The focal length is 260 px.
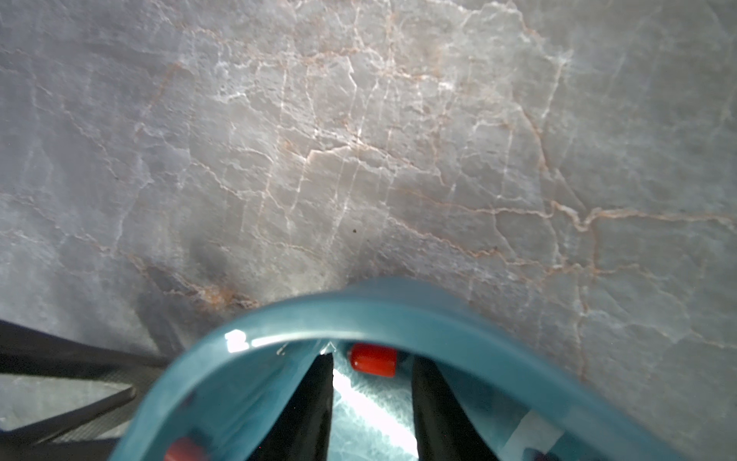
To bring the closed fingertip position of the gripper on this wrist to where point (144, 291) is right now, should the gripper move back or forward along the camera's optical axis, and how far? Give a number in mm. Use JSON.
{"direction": "forward", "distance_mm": 30}

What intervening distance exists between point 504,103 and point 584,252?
0.055m

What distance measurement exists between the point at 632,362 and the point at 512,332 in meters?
0.038

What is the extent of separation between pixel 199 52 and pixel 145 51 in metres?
0.030

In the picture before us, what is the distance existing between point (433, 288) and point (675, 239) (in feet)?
0.258

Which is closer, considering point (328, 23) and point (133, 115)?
point (328, 23)

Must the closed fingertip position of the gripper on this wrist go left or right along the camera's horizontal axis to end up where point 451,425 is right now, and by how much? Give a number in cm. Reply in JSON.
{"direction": "right", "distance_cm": 2.0}

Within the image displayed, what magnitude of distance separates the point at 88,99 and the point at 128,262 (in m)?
0.078

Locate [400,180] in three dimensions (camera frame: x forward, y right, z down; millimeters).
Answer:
(100, 12, -16)

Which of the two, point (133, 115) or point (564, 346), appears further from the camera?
point (133, 115)

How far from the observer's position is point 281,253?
110 mm

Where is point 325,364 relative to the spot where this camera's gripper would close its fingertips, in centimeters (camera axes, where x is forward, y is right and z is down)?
(-0.7, -1.6, -0.6)

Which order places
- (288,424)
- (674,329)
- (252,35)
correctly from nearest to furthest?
1. (288,424)
2. (674,329)
3. (252,35)

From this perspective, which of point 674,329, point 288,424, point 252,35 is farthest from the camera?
point 252,35

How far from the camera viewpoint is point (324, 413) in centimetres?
8.7

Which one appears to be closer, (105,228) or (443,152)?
(443,152)

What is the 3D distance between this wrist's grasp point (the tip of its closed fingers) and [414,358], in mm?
17

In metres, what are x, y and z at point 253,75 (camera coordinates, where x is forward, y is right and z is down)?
(0.111, -0.050, -0.059)

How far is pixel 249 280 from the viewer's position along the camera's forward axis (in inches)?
4.48

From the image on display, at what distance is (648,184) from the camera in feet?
0.278

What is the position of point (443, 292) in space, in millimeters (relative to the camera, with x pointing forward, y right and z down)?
(98, 28, 24)

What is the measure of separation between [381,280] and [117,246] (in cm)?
13.3

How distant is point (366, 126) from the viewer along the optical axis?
4.00 inches

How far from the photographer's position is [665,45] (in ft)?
0.271

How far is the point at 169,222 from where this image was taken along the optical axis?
12.1 cm

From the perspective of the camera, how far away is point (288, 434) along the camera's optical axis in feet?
0.200

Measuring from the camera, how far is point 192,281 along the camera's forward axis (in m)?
0.120
